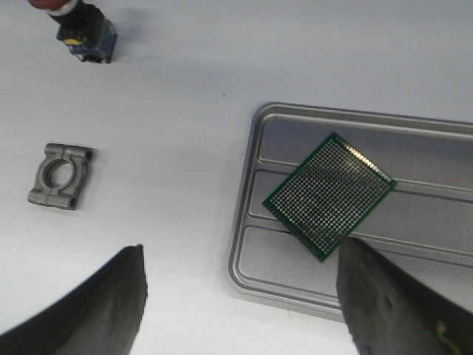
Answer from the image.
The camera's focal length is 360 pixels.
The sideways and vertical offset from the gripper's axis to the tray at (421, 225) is 13 centimeters right and 6 centimeters down.
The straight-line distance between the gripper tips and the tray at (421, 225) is 19 centimeters.
